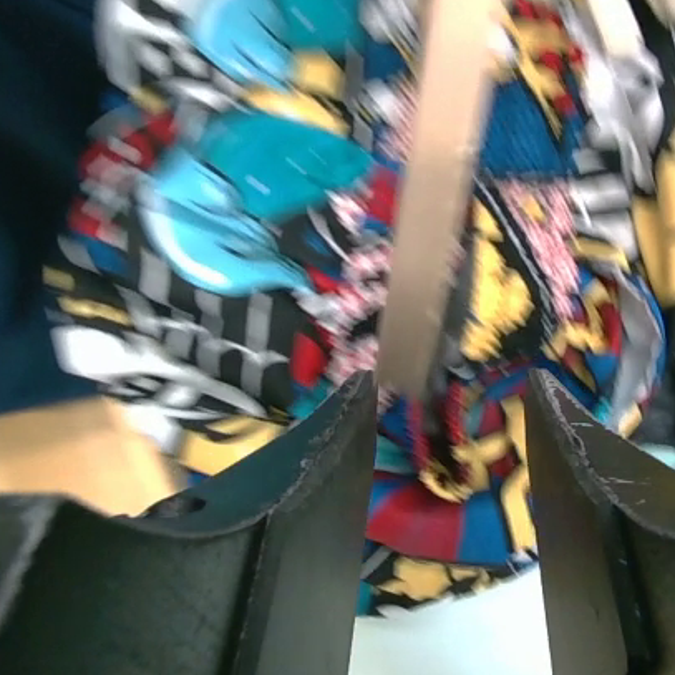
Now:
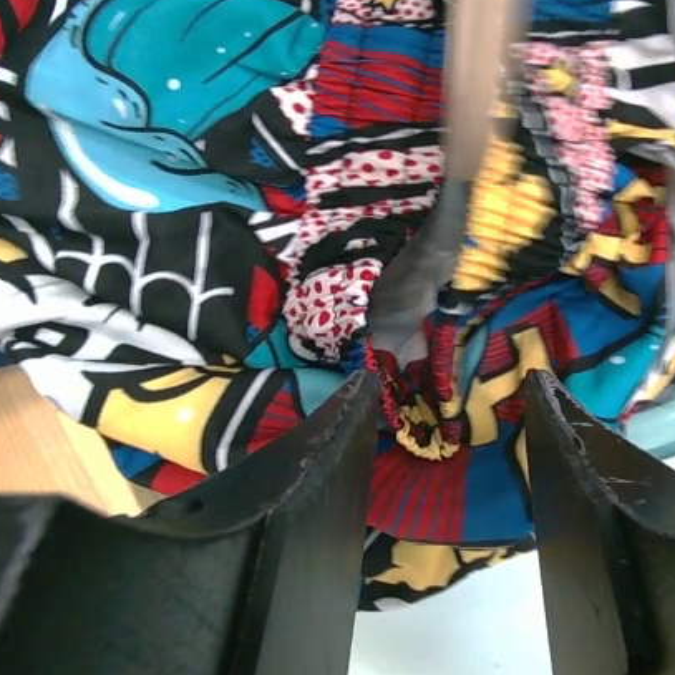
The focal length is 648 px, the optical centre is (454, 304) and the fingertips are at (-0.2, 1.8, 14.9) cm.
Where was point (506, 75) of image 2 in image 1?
[493, 199]
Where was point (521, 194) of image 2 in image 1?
[509, 288]
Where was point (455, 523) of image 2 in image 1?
[452, 546]
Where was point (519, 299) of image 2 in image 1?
[510, 376]
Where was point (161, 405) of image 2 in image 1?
[227, 445]
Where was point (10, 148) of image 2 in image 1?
[125, 236]
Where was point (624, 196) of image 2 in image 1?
[591, 299]
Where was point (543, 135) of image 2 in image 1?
[524, 247]
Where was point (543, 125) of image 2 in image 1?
[524, 240]
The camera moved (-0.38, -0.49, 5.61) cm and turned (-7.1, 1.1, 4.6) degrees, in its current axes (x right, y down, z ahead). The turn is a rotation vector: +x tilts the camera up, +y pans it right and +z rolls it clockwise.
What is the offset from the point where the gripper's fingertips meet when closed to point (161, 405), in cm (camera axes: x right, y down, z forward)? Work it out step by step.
Same point in image 1: (227, 445)
Lens distortion: small
With the camera's turn undone = (227, 445) rotated by (7.1, -1.1, -4.6) degrees = (227, 381)
Shift in x = 227 - 161 = 66 px
Pixels from centre = 227 - 454 = -227 px
Depth = (focal length × move right - pixels from centre × move ahead) / shift = (648 × (-0.38) - (-227) × 5.61) / 66 = (-246.24 - (-1273.47)) / 66 = 1027.23 / 66 = 15.6 cm
Right of the camera = (x - centre x) × depth / focal length = (161 - 454) × 15.6 / 648 = -7.1 cm
Down from the camera = (y - centre y) × depth / focal length = (405 - 304) × 15.6 / 648 = 2.4 cm
From the fingertips = (right, down, depth) - fingertips = (-7.1, 2.4, 15.6) - (-0.2, 1.8, 14.9) = (-6.9, 0.6, 0.7) cm
Between the fingers? no
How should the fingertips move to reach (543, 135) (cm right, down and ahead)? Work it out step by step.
Same point in image 1: (524, 247)
Lens distortion: small
With the camera's turn undone = (524, 247) rotated by (7.1, -1.1, -4.6) degrees = (505, 160)
Shift in x = 505 - 543 = -38 px
Pixels from centre = 505 - 454 = 51 px
Depth = (focal length × move right - pixels from centre × move ahead) / shift = (648 × (-0.38) - 51 × 5.61) / (-38) = (-246.24 - 286.11) / (-38) = -532.35 / (-38) = 14.0 cm
Right of the camera = (x - centre x) × depth / focal length = (543 - 454) × 14.0 / 648 = 1.9 cm
Down from the camera = (y - centre y) × depth / focal length = (135 - 304) × 14.0 / 648 = -3.7 cm
From the fingertips = (right, down, depth) - fingertips = (1.9, -3.7, 14.0) - (-0.2, 1.8, 14.9) = (2.1, -5.5, -0.9) cm
Between the fingers? no
